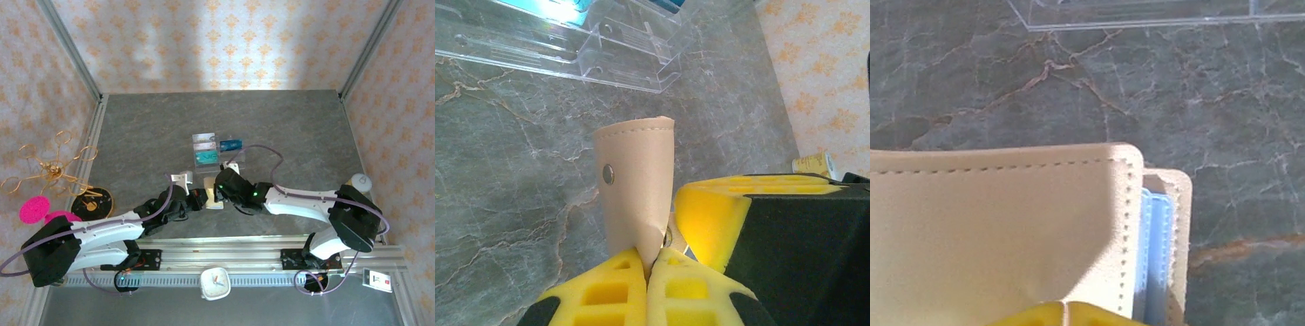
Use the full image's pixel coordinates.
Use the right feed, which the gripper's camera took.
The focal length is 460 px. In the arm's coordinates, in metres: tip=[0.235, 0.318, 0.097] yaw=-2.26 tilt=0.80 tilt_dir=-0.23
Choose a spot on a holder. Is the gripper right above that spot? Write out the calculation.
Holder: at (987, 227)
Spot straight below the gripper: (1163, 299)
Gap right in the picture ≈ -0.012 m
Gap up in the picture ≈ 0.019 m
Picture right, in the arm's axes = (cos(yaw), sin(yaw)) = (cos(-2.26), sin(-2.26)) = (-0.636, -0.772)
Picture up, in the arm's axes = (-sin(yaw), cos(yaw)) = (0.772, -0.636)
Move = gap right * picture right + gap up * picture up = -0.012 * (-0.636, -0.772) + 0.019 * (0.772, -0.636) = (0.022, -0.003) m
Goal = tip + move = (0.235, 0.318) + (0.022, -0.003) = (0.257, 0.315) m
Distance to move = sqrt(0.022^2 + (-0.003)^2) = 0.022 m
Lined up (within 0.02 m)? 0.022 >= 0.02, so no
